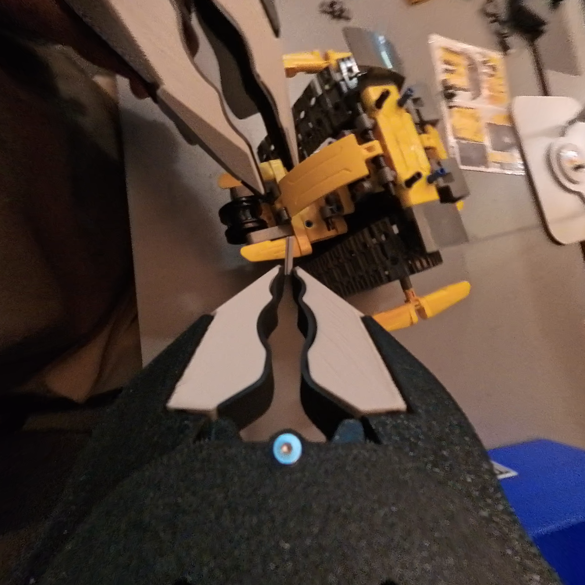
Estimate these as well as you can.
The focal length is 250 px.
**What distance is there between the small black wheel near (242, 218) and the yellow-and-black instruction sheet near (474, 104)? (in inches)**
15.7 in

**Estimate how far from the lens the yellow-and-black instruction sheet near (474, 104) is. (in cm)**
33.8 cm

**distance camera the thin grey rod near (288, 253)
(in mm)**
147 mm

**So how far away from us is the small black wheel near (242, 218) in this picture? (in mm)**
152 mm

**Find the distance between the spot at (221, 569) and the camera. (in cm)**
3.8 cm

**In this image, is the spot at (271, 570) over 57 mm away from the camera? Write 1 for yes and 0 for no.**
0

